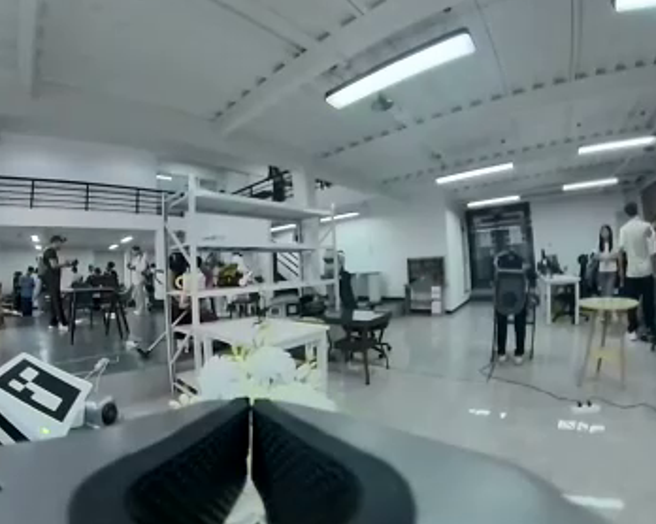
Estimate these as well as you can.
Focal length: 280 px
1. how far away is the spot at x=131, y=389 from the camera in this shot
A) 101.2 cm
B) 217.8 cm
B
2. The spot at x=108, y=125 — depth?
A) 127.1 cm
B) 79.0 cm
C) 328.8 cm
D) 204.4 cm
D
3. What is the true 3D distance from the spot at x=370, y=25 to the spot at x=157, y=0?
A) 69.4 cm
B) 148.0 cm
B
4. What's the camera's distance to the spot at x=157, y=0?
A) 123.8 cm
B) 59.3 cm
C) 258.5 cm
A
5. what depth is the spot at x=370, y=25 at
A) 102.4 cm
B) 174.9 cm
B
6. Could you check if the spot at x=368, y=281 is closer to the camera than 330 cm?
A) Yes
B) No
B
